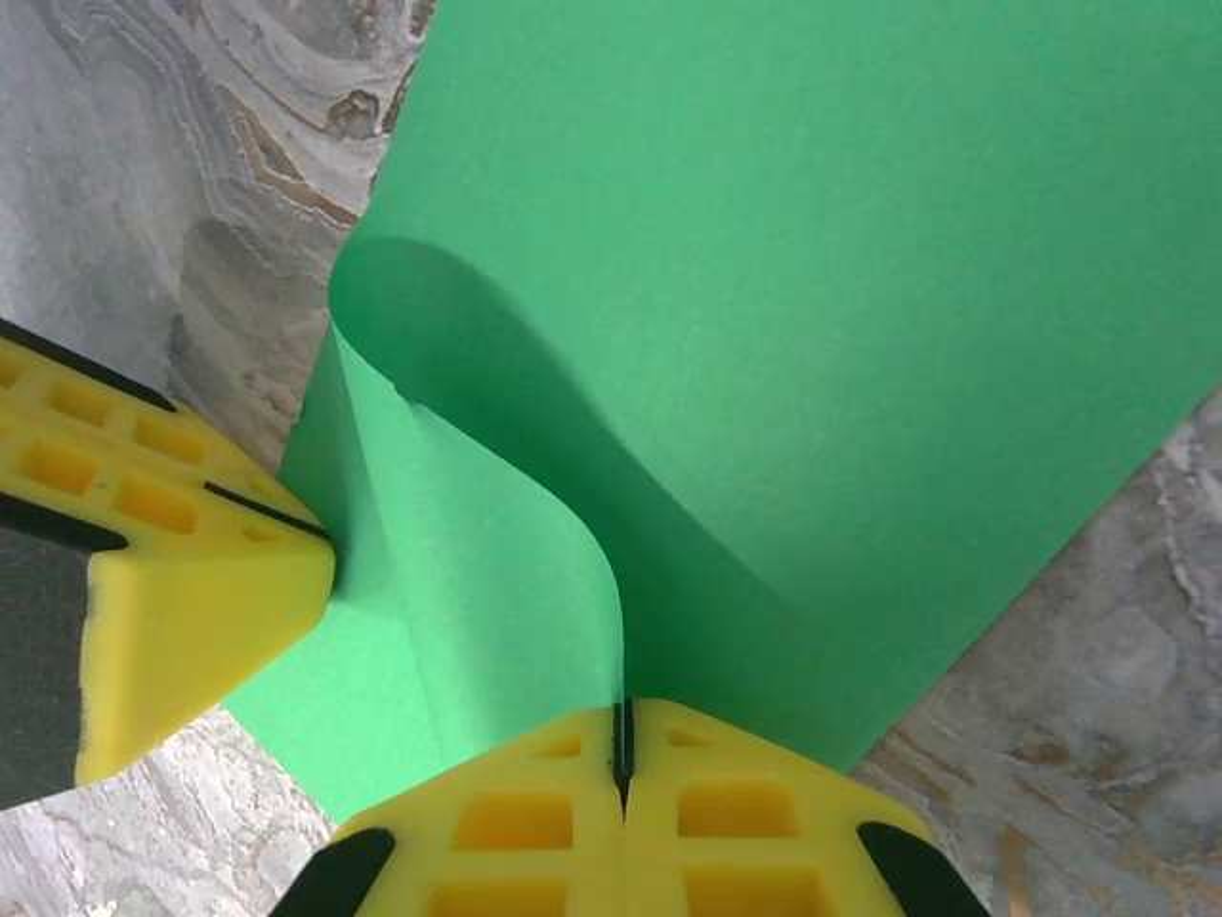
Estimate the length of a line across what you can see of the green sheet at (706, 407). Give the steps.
Physical size ~ 11.4 cm
Edge pixels: (306, 407), (1188, 407)
Size in the image = 1188 - 306 = 882 px
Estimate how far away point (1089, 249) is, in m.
0.069
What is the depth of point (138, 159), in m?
0.127
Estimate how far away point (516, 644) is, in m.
0.103
